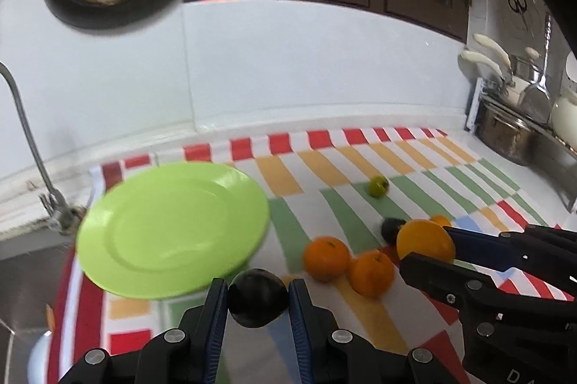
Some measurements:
Between the lime-green plate at (x=179, y=226) and the dark round fruit at (x=257, y=296), the one lying at greater depth is the lime-green plate.
A string stretched from the dark round fruit at (x=257, y=296) to the lime-green plate at (x=179, y=226) would measure 198mm.
The estimated width of the dark round fruit at (x=257, y=296) is 27mm.
